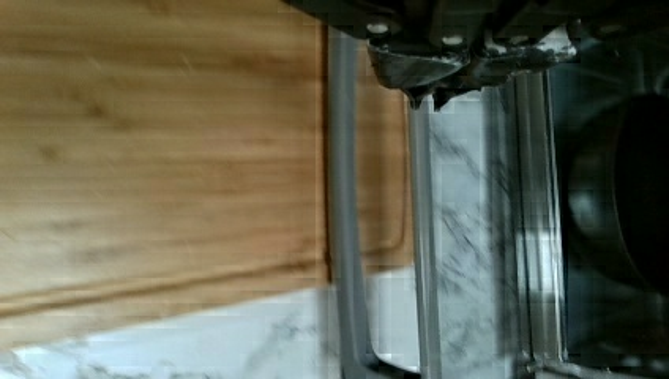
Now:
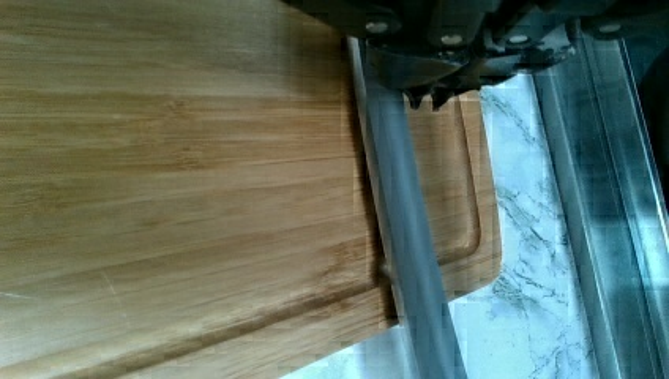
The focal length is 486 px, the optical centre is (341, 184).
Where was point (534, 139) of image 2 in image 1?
[478, 172]
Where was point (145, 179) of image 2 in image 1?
[205, 197]
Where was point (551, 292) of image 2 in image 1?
[472, 281]
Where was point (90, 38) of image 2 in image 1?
[185, 128]
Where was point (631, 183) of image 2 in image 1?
[541, 212]
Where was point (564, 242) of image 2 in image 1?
[489, 248]
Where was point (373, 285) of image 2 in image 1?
[321, 261]
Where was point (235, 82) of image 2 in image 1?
[256, 146]
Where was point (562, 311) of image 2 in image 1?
[479, 295]
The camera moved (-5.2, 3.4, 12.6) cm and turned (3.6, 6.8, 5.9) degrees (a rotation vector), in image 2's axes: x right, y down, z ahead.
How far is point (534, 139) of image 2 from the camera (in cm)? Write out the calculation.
In image 1: (478, 172)
Lens distortion: small
Corrected for the turn = (478, 172) rotated by (-3.6, -6.8, -5.9) degrees = (417, 192)
Disparity in x = 417 - 534 = -117 px
Pixels from centre = 417 - 341 = 76 px
Depth = (focal length * move right - pixels from centre * move ahead) / disparity = (486 * (-5.2) - 76 * 12.6) / (-117) = (-2527.2 - 957.6) / (-117) = -3484.8 / (-117) = 29.8 cm
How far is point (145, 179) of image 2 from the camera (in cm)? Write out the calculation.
In image 1: (205, 197)
Lens distortion: small
Corrected for the turn = (205, 197) rotated by (-3.6, -6.8, -5.9) degrees = (143, 246)
Disparity in y = 246 - 179 = 67 px
Pixels from centre = 246 - 184 = 62 px
Depth = (focal length * move down - pixels from centre * move ahead) / disparity = (486 * 3.4 - 62 * 12.6) / 67 = (1652.4 - 781.2) / 67 = 871.2 / 67 = 13.0 cm
